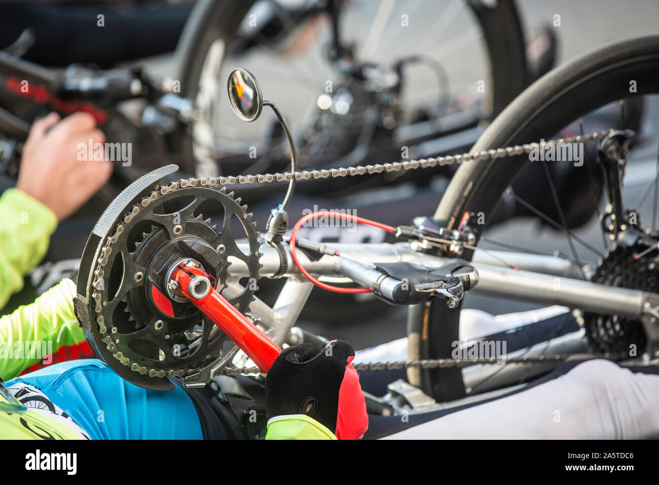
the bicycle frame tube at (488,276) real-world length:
52 cm
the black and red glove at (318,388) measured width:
11 cm
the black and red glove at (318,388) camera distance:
97 cm
